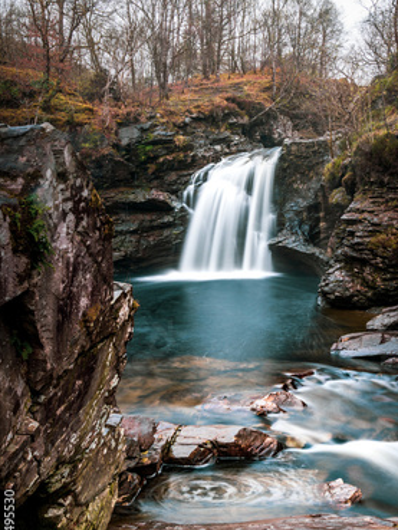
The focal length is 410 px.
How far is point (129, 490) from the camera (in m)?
4.023
